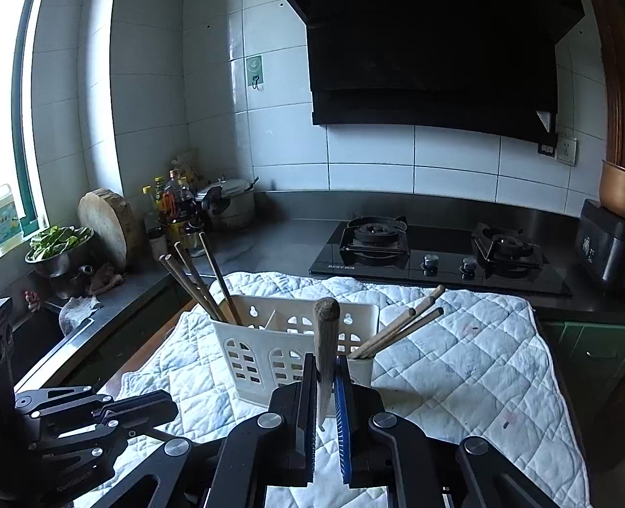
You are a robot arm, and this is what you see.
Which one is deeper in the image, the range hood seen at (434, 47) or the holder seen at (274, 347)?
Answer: The range hood is more distant.
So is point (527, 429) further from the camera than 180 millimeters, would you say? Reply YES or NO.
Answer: YES
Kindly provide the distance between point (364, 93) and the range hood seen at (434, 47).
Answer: Just about 30.2 centimeters.
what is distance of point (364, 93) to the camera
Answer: Roughly 91.3 centimeters from the viewpoint.
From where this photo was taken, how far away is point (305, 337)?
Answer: The depth is 29.6 centimeters.
